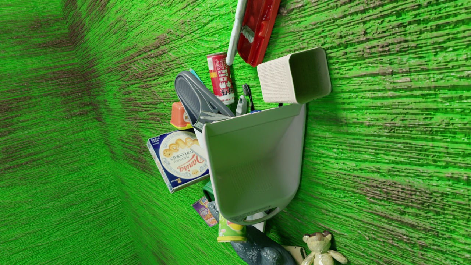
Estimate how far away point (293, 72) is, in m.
0.601
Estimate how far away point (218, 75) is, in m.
0.854
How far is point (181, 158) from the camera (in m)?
1.057
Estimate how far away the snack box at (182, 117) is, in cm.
108.6
